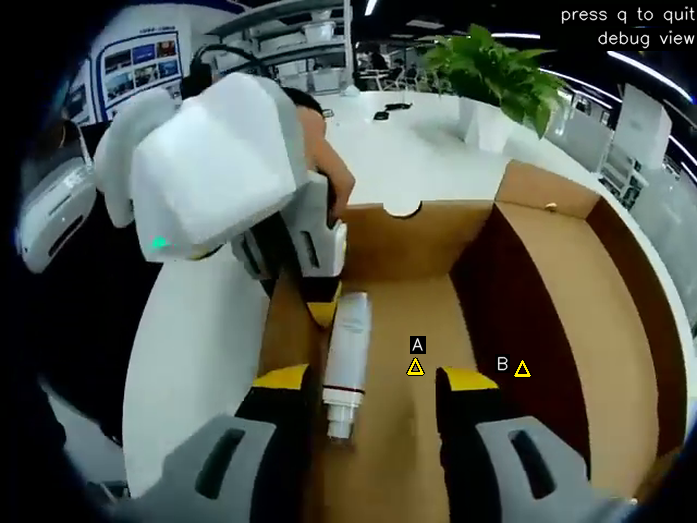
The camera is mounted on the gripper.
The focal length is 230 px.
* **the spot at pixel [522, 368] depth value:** 4.8 inches
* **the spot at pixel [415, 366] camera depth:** 6.8 inches
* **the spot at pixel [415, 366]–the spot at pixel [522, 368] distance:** 3.4 inches
